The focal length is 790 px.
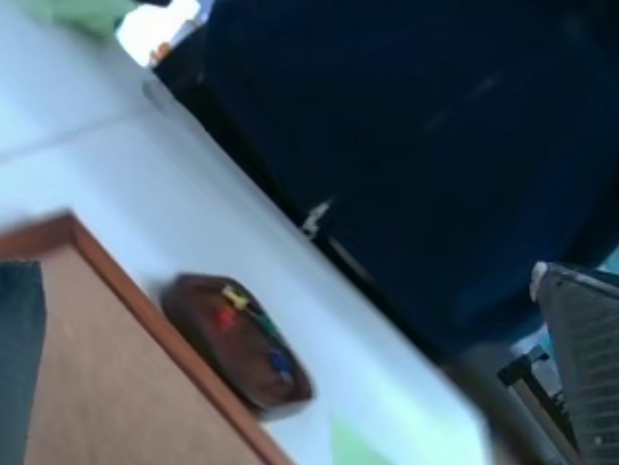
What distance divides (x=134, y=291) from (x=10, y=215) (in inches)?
2.65

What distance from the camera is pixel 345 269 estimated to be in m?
0.794

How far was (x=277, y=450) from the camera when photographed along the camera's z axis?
375 millimetres

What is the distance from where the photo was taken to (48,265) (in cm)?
33.1

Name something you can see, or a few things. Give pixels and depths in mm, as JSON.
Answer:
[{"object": "small dark tray", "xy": [237, 340], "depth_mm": 420}]

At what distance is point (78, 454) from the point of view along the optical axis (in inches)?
10.40

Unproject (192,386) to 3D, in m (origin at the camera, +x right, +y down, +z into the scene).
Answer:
(-0.055, 0.072, 0.363)

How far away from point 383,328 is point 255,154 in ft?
0.700

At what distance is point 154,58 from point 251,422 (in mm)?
506

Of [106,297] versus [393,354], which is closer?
[106,297]

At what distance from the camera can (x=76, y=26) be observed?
2.086 feet

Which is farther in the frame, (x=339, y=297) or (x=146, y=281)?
(x=339, y=297)

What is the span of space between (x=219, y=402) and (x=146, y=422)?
0.058 m

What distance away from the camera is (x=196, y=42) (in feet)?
2.560

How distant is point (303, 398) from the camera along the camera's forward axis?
0.446 meters

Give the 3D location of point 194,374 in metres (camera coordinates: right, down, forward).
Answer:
(-0.054, 0.067, 0.365)

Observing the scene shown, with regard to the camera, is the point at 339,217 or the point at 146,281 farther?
the point at 339,217

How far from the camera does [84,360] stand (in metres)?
0.306
